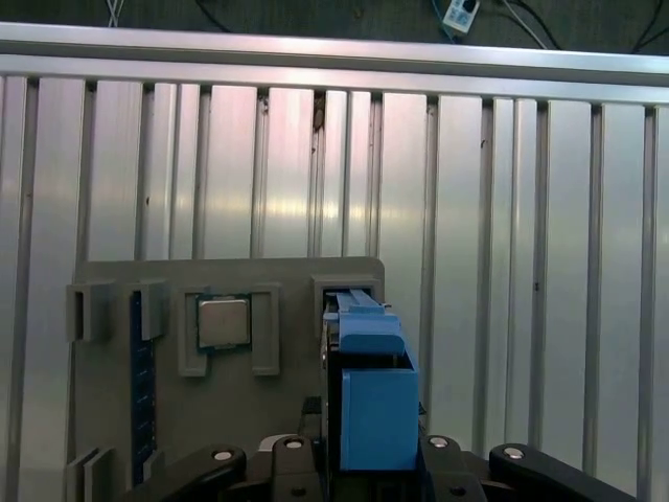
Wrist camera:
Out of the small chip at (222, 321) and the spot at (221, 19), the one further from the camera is the spot at (221, 19).
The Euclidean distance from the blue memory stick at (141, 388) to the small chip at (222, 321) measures 7 centimetres.
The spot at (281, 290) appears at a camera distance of 28 centimetres.
